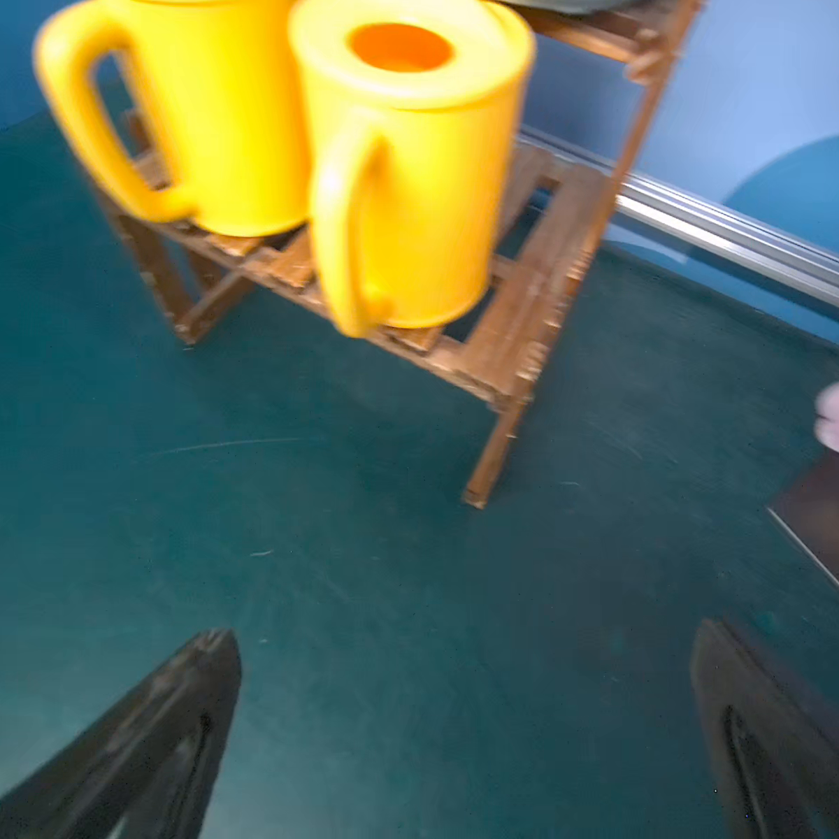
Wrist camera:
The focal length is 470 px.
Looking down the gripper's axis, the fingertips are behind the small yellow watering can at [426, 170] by 0.14 m.
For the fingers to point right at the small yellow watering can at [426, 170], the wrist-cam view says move up.
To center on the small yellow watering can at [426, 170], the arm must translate left.
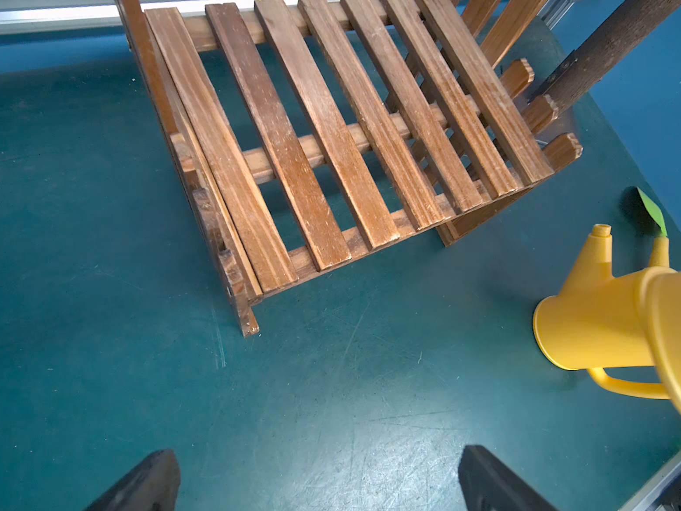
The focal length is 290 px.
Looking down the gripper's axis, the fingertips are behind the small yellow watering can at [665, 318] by 0.17 m.
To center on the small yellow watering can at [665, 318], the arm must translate right.
